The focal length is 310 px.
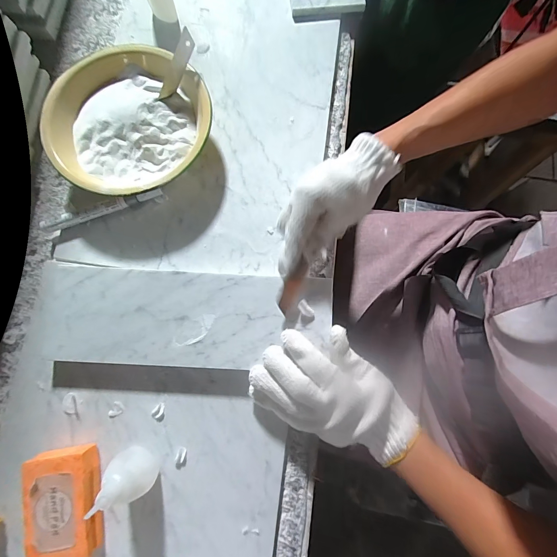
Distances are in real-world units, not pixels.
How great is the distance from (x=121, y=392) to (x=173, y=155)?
11.09 inches

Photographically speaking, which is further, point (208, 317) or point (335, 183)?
point (208, 317)

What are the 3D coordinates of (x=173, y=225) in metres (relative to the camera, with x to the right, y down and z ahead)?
(-0.129, -0.065, 0.380)

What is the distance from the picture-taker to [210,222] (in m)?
0.380

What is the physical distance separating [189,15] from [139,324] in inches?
17.01

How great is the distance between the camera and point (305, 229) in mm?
310

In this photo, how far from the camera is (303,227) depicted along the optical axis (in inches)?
12.14

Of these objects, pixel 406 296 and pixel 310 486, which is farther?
pixel 406 296

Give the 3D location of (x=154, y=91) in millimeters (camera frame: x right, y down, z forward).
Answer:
(-155, -234, 385)

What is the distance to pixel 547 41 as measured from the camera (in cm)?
26.9

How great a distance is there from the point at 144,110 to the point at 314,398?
1.255 ft

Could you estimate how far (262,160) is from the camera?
0.392 meters

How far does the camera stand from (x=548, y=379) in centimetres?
19.8

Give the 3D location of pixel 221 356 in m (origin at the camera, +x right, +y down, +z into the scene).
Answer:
(-0.060, 0.083, 0.327)

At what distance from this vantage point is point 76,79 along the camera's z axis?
37.3cm

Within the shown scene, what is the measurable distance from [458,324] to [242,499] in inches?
11.45

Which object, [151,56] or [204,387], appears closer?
[204,387]

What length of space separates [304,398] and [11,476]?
0.332 m

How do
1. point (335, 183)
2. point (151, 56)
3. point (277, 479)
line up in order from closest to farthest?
point (335, 183) → point (277, 479) → point (151, 56)

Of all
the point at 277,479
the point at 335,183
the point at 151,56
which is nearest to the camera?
the point at 335,183

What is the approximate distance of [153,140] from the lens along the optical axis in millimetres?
378

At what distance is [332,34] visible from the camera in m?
0.436

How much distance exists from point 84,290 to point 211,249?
0.478 ft
